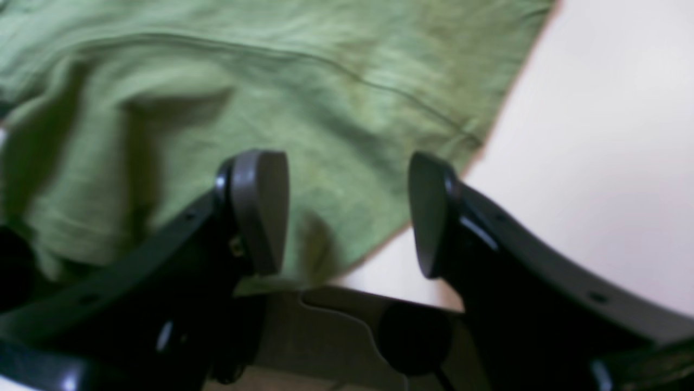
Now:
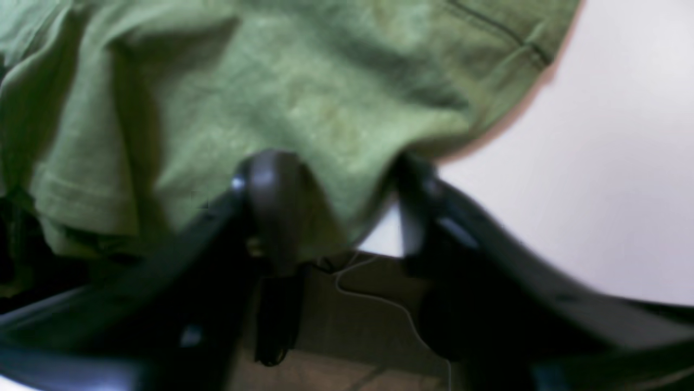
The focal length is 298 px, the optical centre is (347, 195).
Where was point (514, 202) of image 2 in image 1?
hidden
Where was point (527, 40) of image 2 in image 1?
[465, 130]
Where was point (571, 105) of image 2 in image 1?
[496, 180]
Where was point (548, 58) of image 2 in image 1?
[479, 142]
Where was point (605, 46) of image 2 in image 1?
[520, 139]
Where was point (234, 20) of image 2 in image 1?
[232, 89]
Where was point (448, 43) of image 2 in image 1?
[407, 128]
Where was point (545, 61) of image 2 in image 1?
[477, 144]
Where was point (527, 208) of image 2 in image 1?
hidden
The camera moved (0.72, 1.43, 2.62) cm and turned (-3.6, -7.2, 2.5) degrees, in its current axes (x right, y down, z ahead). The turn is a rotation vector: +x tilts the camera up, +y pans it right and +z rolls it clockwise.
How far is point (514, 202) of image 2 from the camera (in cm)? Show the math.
Match in image 1: hidden, so can't triangulate
Estimated depth ≈ 11.7 cm
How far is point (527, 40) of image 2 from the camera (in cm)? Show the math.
Match in image 1: (465, 130)
Lens distortion: small
Corrected for the turn = (465, 130) rotated by (3.6, 7.2, -2.5) degrees = (510, 99)
Parallax in y = 99 − 40 = 59 px
Pixels from centre = 99 − 195 = -96 px
Depth = (focal length × move down − pixels from centre × move ahead) ÷ parallax = (298 × 1.43 − (-96) × 2.62) ÷ 59 = (426.14 − (-251.52)) ÷ 59 = 677.66 ÷ 59 = 11.5 cm
